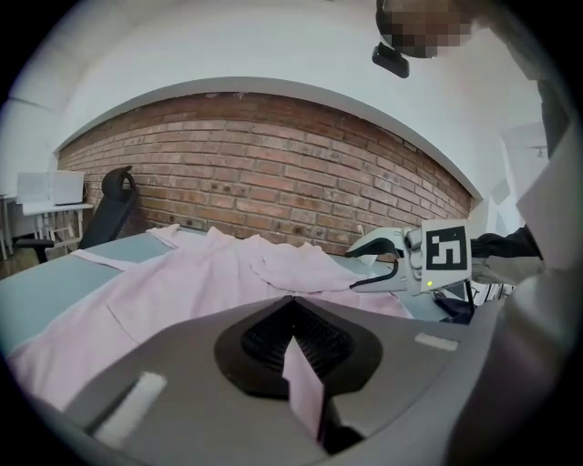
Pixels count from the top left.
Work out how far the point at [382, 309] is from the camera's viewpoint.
approximately 0.224 m

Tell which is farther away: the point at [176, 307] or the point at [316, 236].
the point at [316, 236]

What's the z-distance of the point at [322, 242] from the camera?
approximately 0.611 m

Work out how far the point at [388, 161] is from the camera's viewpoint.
approximately 0.571 m

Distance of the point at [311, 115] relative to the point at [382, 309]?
approximately 0.759 m

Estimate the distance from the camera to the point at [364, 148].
approximately 0.555 m

